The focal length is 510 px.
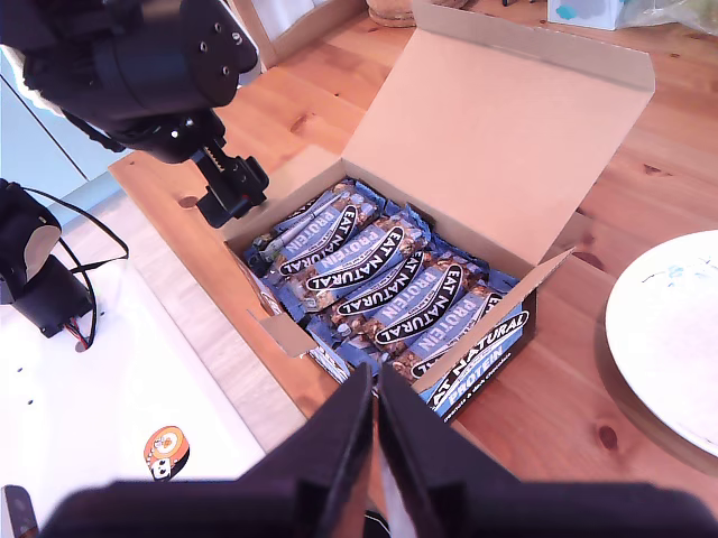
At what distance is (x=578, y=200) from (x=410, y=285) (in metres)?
0.14

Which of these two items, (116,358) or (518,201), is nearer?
(518,201)

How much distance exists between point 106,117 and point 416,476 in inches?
11.61

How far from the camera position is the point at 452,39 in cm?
45.4

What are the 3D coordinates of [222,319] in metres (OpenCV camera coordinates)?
(-0.145, 0.049, 0.512)

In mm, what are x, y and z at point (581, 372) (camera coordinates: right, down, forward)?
(162, 76, 384)

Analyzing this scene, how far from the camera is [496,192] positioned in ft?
1.28

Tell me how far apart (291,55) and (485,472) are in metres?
0.92

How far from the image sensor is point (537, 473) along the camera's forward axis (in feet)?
1.14

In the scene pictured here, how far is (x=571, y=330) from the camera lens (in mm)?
410

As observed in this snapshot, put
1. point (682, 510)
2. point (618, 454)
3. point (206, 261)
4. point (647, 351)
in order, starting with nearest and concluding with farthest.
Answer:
point (682, 510), point (618, 454), point (647, 351), point (206, 261)

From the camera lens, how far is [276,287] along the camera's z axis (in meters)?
0.43

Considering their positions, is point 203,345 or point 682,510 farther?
point 203,345

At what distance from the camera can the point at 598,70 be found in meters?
0.36

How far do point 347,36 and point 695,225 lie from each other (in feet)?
2.15

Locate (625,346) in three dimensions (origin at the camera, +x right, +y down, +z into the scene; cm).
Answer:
(18.7, 5.4, 36.8)

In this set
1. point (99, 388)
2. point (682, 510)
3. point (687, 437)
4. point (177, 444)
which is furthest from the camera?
point (99, 388)

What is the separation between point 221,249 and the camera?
0.59 meters

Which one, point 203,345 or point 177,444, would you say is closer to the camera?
point 177,444

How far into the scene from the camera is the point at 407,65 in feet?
1.56

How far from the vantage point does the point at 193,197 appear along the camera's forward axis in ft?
2.19

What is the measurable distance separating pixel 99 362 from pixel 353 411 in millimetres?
475

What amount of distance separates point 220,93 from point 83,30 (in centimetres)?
7.2
